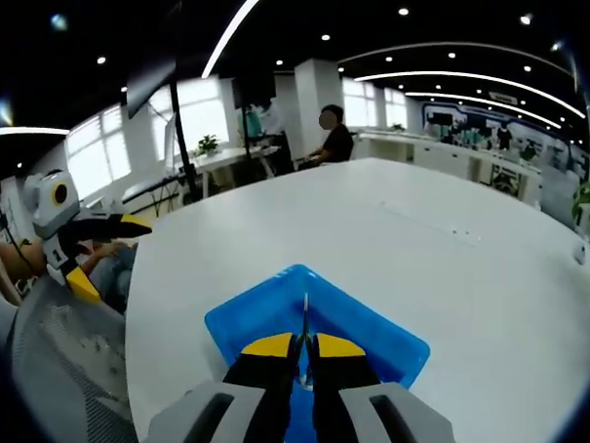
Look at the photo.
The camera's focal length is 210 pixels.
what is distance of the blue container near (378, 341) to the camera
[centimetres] 14.9 cm
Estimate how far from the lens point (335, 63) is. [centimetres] 332.7 cm
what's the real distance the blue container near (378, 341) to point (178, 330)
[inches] 9.4 in
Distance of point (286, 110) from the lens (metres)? 4.215 m
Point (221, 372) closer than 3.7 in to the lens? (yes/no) no
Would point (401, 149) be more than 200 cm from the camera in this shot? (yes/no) yes
